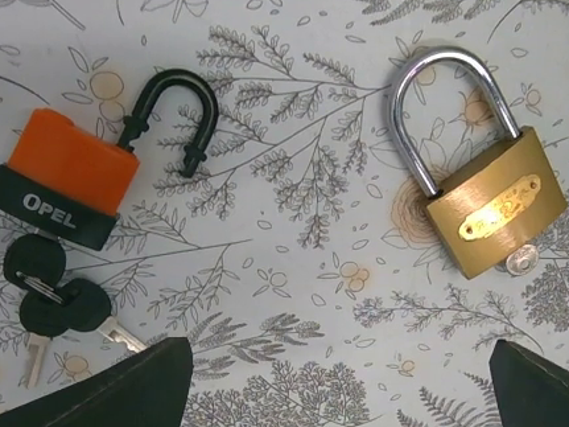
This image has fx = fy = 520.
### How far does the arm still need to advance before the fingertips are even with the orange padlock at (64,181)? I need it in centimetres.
around 7.7 centimetres

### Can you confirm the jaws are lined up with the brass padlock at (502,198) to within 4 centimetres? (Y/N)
N

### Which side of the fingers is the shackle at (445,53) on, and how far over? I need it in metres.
right: 0.046 metres

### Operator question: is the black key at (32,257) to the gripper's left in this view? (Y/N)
Y

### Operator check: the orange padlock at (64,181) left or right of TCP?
left

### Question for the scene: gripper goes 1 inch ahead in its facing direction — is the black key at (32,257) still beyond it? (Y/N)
Y

